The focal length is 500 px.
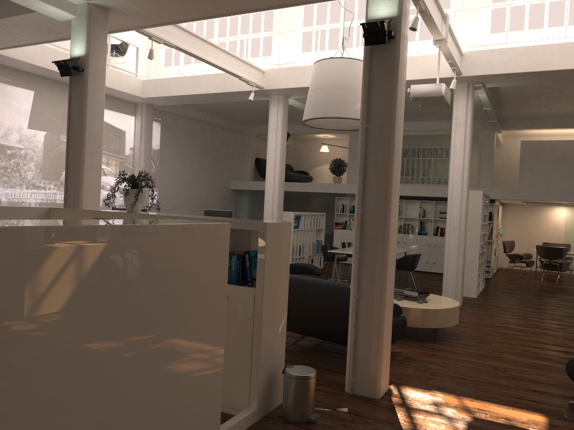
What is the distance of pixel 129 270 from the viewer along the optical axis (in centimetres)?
316

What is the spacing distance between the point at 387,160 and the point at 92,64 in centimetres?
493

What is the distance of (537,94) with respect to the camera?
1306cm

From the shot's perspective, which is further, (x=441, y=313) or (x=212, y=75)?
(x=212, y=75)

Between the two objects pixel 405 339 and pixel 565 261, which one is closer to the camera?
pixel 405 339

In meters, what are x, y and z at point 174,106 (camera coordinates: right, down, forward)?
(-3.75, -3.60, 16.51)

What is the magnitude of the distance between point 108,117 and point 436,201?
1108 cm

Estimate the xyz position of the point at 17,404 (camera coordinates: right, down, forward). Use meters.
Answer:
(-1.36, 0.96, 2.52)

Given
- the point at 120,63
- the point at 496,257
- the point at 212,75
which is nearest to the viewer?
the point at 212,75

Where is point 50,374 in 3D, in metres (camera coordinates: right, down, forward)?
(-1.28, 0.86, 2.68)

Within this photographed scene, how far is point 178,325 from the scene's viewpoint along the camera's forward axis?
3630 millimetres

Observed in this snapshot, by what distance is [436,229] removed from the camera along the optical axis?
56.1 ft

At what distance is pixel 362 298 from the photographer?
554 cm

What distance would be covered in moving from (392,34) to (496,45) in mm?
6112

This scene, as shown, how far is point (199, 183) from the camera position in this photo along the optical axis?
1852 centimetres

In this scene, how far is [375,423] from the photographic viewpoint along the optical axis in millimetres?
4868

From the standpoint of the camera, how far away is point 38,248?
2574 mm

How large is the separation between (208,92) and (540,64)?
795 centimetres

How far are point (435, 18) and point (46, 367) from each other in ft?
24.6

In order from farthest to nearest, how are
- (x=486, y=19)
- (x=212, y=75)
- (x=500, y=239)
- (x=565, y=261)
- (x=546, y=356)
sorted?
(x=500, y=239) → (x=565, y=261) → (x=212, y=75) → (x=486, y=19) → (x=546, y=356)

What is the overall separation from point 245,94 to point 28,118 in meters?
5.44

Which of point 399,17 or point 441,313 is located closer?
point 399,17

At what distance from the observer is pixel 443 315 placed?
7955mm
